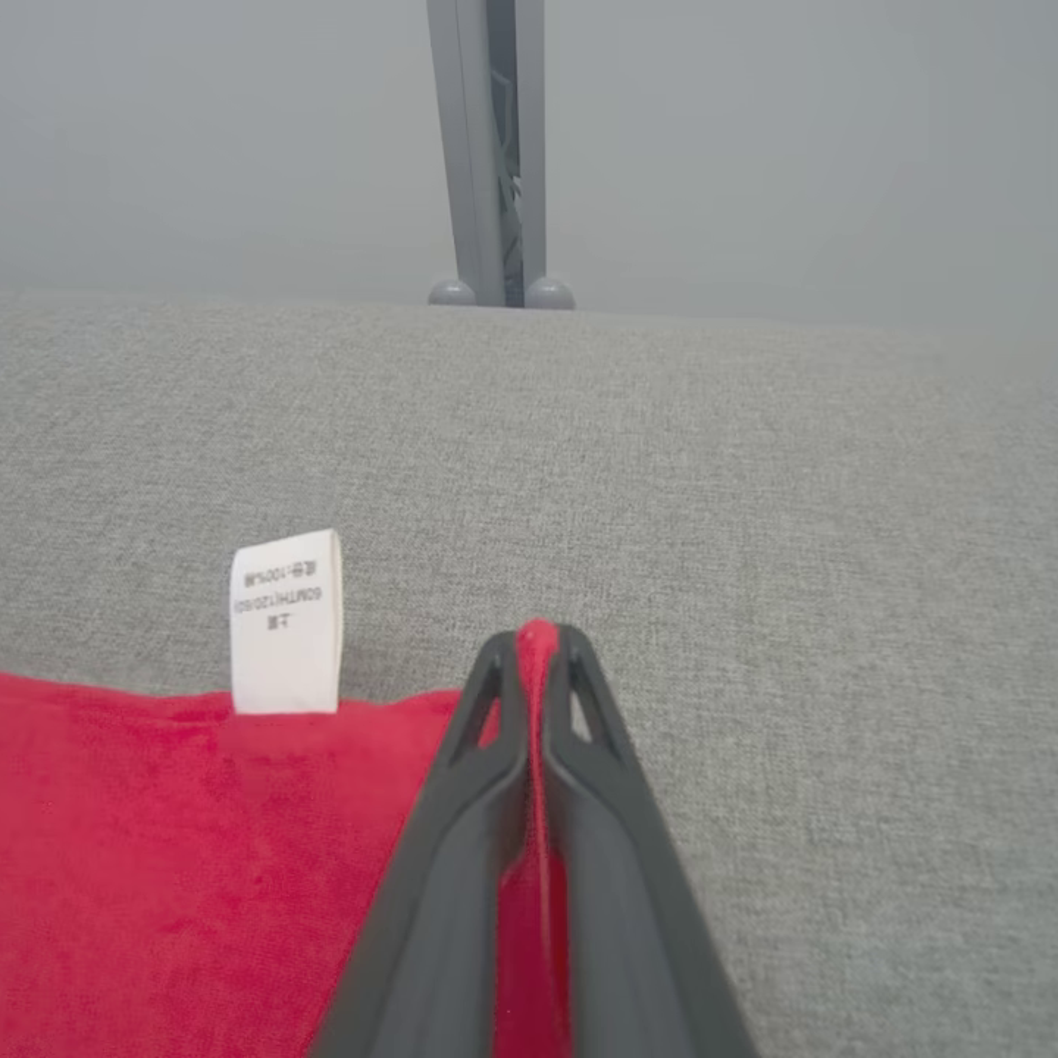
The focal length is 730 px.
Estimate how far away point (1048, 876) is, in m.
0.128
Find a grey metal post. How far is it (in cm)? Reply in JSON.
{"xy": [488, 147], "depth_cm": 49.8}
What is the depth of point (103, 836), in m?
0.129
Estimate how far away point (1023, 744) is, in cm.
14.5
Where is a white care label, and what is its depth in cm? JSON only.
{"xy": [288, 620], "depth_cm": 12.8}
